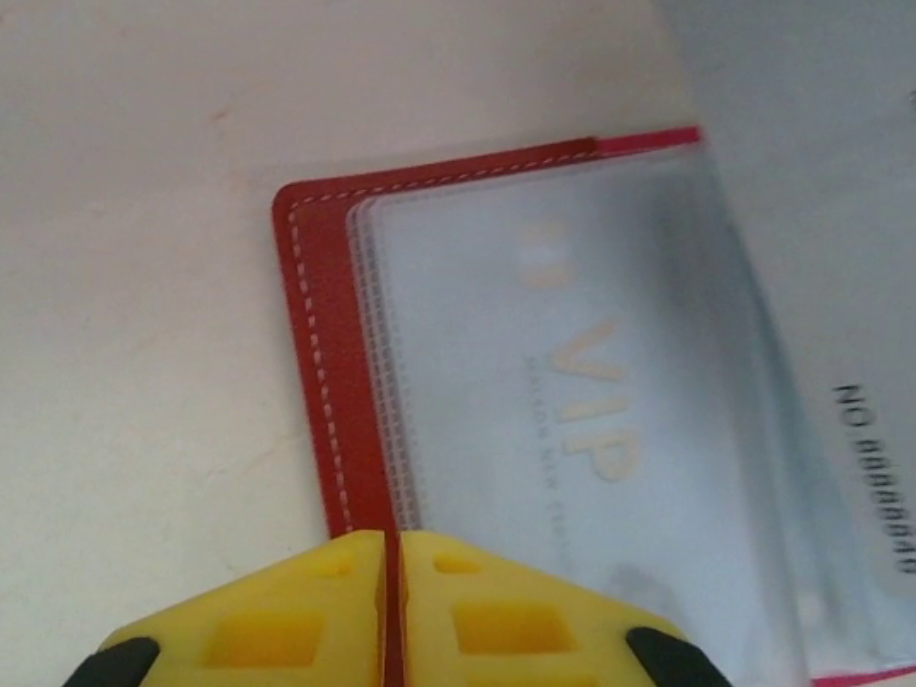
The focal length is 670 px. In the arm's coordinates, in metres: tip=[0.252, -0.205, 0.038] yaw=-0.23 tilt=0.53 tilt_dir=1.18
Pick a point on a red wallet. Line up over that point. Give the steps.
Red wallet: pixel (322, 317)
Going straight down, the gripper lands at: (381, 525)
Gap right in the picture ≈ -0.009 m
Gap up in the picture ≈ 0.036 m
Picture right, in the arm's axes = (cos(yaw), sin(yaw)) = (cos(-0.23), sin(-0.23)) = (0.974, -0.228)
Picture up, in the arm's axes = (-sin(yaw), cos(yaw)) = (0.228, 0.974)
Move = gap right * picture right + gap up * picture up = -0.009 * (0.974, -0.228) + 0.036 * (0.228, 0.974) = (-0.001, 0.037) m
Target = tip + move = (0.252, -0.205) + (-0.001, 0.037) = (0.251, -0.168) m
Length of the move = sqrt((-0.001)^2 + 0.037^2) = 0.037 m
Lined up before the move (within 0.02 m)? 0.037 >= 0.02, so no
